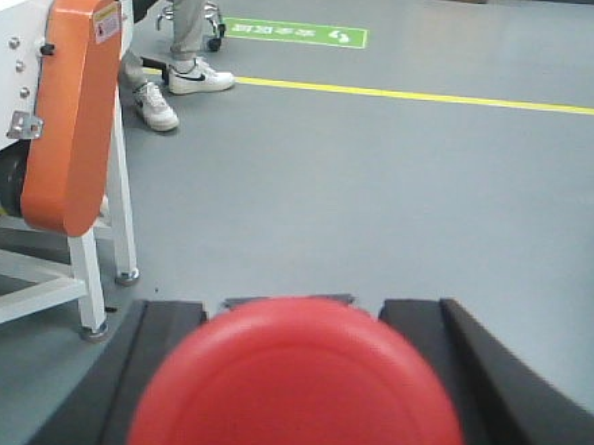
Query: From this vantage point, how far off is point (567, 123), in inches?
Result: 100.9 in
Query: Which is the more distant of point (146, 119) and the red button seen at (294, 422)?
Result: Point (146, 119)
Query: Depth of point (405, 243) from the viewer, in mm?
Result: 1906 mm
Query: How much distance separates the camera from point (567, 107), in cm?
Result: 268.7 cm
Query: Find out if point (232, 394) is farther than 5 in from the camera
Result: No
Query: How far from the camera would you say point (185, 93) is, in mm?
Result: 2663 mm
